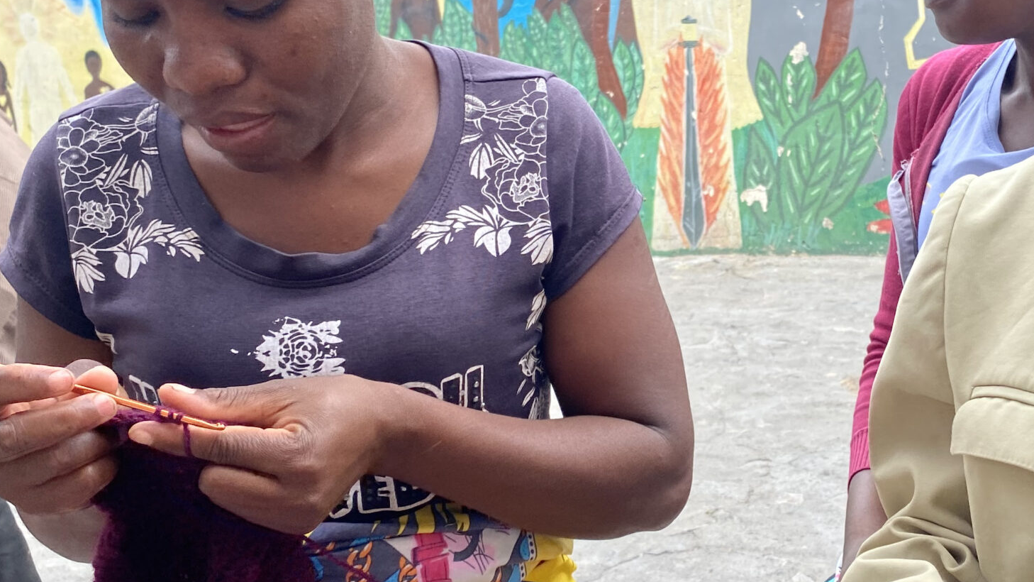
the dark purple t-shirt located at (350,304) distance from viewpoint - 1.39 m.
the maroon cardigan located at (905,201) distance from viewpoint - 1.83 m.
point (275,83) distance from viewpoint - 1.36 m.
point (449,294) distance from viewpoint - 1.41 m.
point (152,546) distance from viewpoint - 1.34 m.
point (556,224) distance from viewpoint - 1.46 m.
